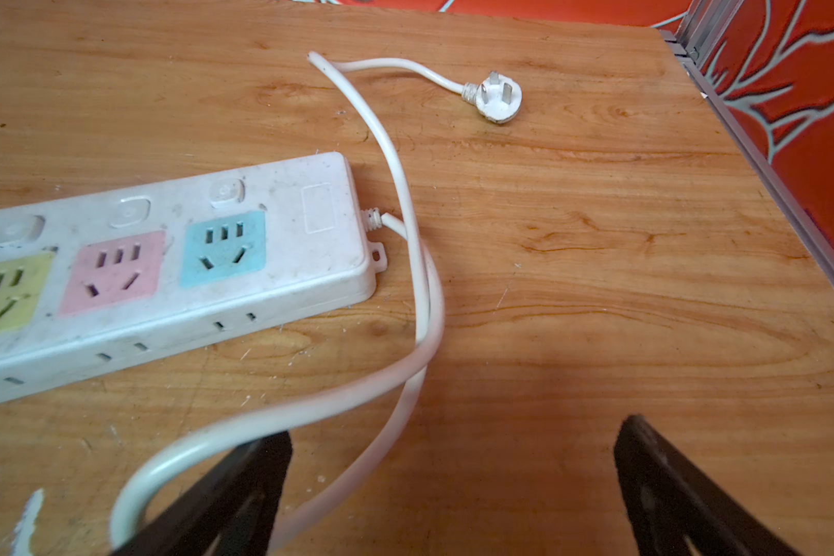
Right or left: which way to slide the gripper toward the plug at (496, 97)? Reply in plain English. For alignment with the plug at (496, 97), the direction of travel is right.
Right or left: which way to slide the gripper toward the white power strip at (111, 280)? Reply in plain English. For alignment with the white power strip at (111, 280), the direction of travel is left.
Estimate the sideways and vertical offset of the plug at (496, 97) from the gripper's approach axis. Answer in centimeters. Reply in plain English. The alignment correction needed for the plug at (496, 97) in the tool frame is 3.5 cm to the right and 5.9 cm up.
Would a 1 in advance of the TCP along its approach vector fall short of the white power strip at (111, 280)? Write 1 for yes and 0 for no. 1
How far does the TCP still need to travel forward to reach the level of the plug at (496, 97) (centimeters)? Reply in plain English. The fingertips would draw level with the plug at (496, 97) after a forward move of 20.0 cm.
